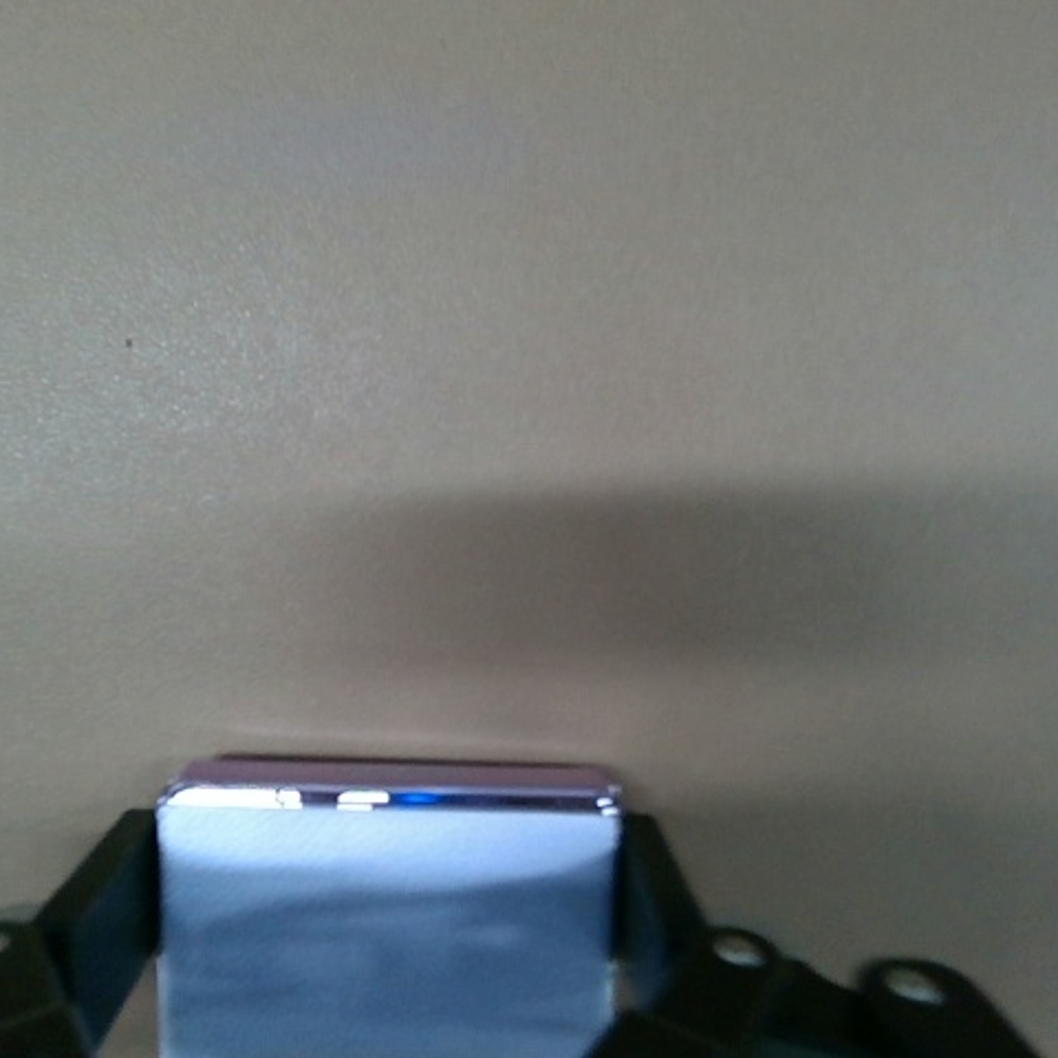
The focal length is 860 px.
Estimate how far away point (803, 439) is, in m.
0.143
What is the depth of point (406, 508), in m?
0.147
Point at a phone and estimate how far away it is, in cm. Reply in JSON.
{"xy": [364, 909], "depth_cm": 13.7}
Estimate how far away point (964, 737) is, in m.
0.146
